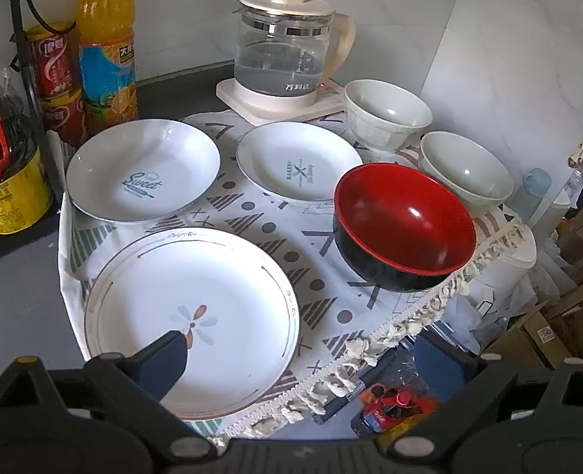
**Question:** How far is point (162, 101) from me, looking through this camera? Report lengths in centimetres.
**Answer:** 58.6 cm

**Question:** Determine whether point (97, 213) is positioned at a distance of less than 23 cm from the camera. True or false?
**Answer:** false

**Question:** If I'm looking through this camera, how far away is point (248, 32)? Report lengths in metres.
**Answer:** 0.509 m

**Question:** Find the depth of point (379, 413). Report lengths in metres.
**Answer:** 0.872 m

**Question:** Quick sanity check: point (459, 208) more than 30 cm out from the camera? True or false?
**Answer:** true

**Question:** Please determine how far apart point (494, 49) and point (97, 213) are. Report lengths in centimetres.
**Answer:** 110.9 cm

